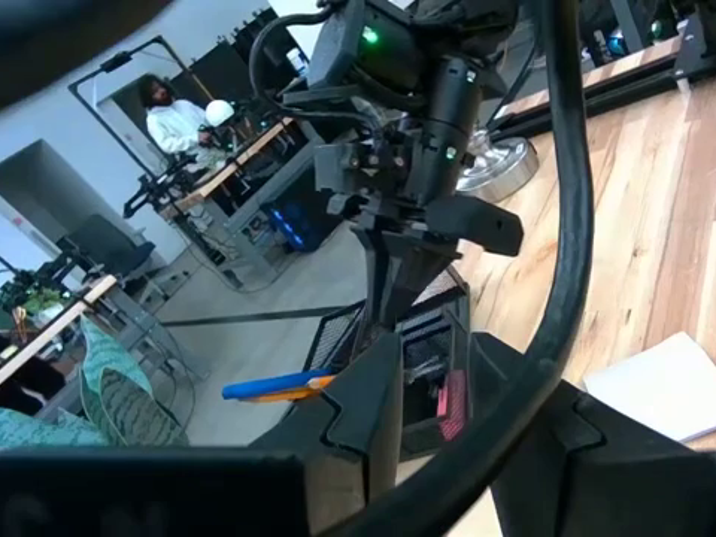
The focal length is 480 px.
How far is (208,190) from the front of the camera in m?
3.381

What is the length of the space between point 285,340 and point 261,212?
1.164 meters

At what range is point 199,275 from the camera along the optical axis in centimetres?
511.2

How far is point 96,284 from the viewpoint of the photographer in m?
2.701

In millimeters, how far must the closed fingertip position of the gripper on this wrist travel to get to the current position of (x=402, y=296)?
253

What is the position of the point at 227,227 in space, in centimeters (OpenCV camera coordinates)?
(-87.8, -27.8, 335.1)

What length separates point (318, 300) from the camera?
2.938 metres

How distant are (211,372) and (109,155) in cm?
248.1

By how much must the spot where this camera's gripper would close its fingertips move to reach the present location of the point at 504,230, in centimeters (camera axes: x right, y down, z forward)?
(7.5, -4.4, 19.3)

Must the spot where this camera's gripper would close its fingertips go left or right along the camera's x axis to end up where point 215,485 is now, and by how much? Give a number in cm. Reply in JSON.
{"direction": "left", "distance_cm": 2.8}

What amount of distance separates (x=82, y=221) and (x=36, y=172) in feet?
1.691

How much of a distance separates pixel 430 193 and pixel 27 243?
183.79 inches

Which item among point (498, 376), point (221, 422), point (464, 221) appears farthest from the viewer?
point (221, 422)

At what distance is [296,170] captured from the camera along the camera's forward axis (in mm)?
3531

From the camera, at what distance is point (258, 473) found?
0.035 metres

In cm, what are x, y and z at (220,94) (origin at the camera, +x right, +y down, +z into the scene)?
(-115.0, -145.7, 414.8)

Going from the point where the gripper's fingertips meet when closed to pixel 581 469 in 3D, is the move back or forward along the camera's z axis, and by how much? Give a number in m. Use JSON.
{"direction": "back", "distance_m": 0.056}

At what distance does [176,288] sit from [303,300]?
264.0 cm

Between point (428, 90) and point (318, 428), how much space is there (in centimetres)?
32.5

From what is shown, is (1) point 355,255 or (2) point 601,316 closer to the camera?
(2) point 601,316

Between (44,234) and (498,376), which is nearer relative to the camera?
(498,376)

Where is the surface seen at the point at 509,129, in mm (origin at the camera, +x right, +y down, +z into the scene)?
(252, -232, 787)

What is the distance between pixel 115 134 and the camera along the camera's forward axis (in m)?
4.096

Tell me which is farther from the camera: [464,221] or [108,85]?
[108,85]

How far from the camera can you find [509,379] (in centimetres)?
7.5

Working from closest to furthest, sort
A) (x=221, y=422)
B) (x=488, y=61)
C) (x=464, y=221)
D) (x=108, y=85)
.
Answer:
(x=464, y=221) → (x=488, y=61) → (x=221, y=422) → (x=108, y=85)

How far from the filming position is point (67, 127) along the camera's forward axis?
14.070 feet
